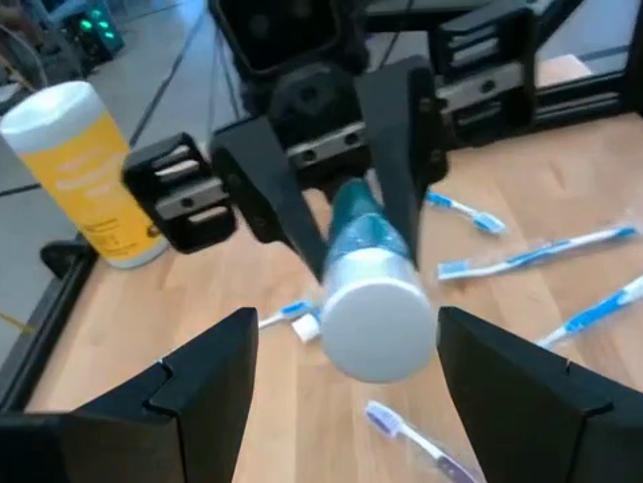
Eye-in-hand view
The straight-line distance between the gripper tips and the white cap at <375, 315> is 1.1in.
